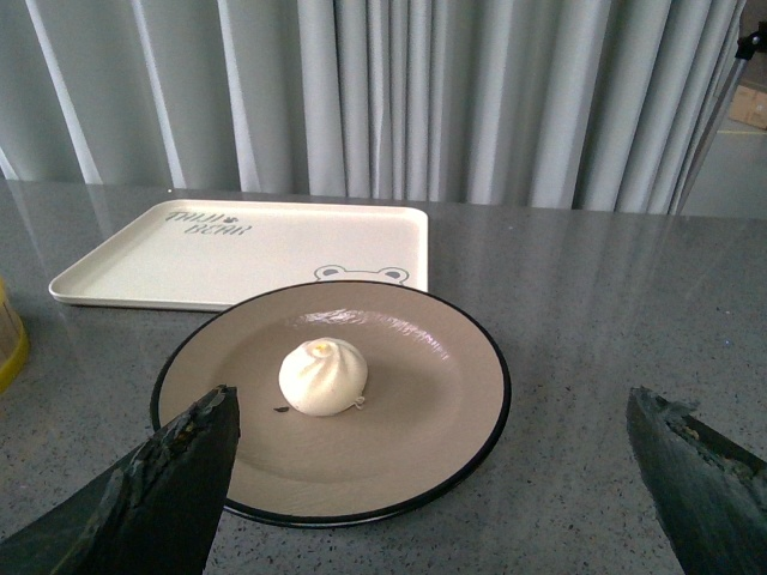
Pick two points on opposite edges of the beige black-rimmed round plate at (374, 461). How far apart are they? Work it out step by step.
Actual size ~ 21.2 cm
Edges: (151, 404), (509, 404)
Apparent size = 509 - 151 = 358 px
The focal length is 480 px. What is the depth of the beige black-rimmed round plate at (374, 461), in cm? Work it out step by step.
Depth = focal length * actual size / apparent size = 480 * 21.2 / 358 = 28.4 cm
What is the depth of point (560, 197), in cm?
69.8
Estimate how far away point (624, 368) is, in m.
0.388
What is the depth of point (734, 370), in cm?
38.6
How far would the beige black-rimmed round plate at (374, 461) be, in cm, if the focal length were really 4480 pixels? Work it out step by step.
Depth = focal length * actual size / apparent size = 4480 * 21.2 / 358 = 265.3 cm
